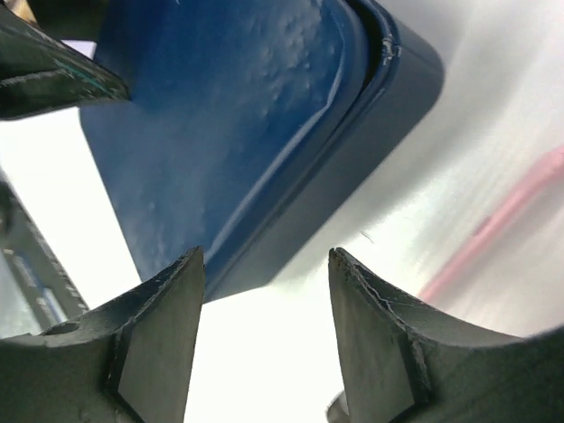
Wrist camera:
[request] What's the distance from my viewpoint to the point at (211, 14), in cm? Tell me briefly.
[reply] 18.5 cm from the camera.
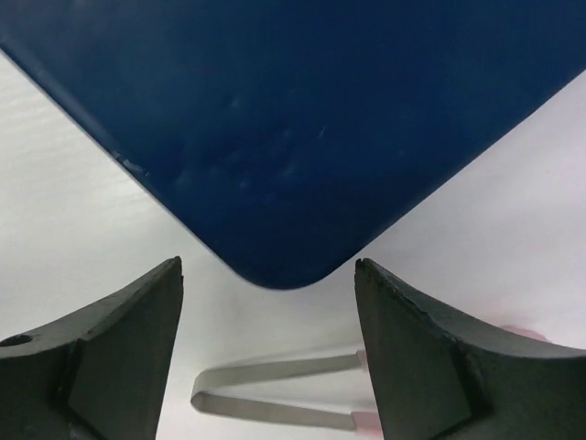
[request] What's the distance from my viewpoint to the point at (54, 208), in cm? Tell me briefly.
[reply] 16.6 cm from the camera.
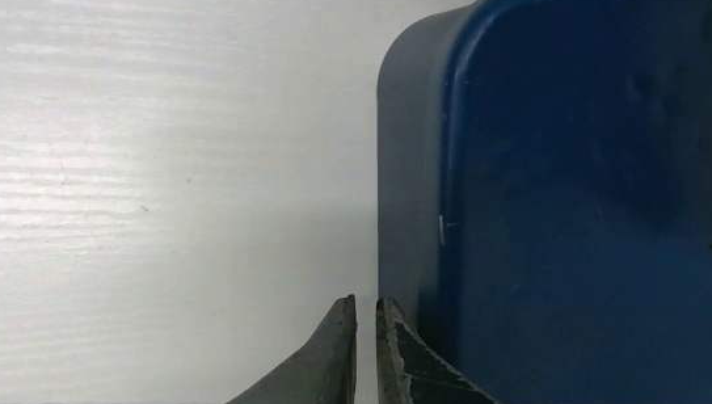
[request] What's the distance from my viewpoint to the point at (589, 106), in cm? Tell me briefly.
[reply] 11.5 cm from the camera.
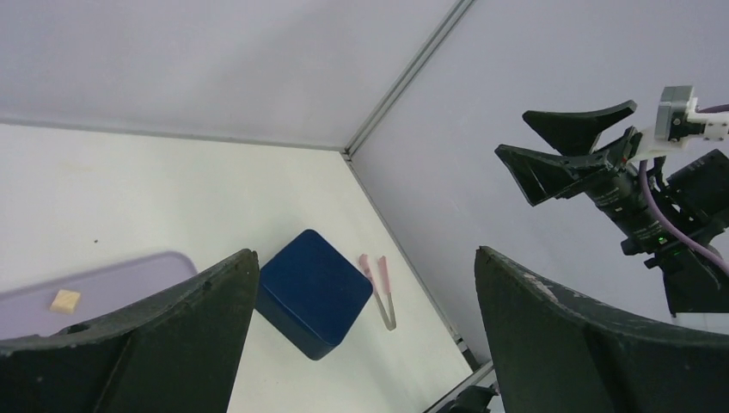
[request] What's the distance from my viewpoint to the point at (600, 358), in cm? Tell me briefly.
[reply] 6.8 cm from the camera.
